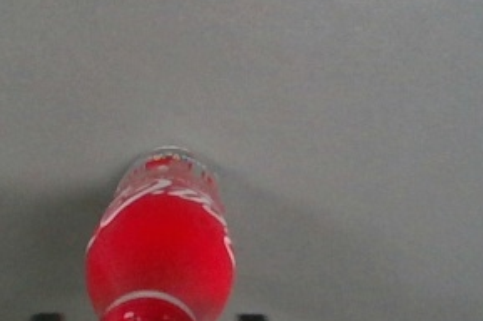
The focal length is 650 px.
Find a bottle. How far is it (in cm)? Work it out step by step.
Location: (161, 263)
Edges: (87, 290), (229, 290)
Size in pixels = 229 - 87 = 142 px
Physical size ≈ 4.2 cm
Depth = focal length · physical size / size in pixels = 650 · 4.2 / 142 = 19.2 cm
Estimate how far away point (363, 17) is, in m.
0.31
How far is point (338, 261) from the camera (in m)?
0.32
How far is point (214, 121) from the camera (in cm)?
31.5
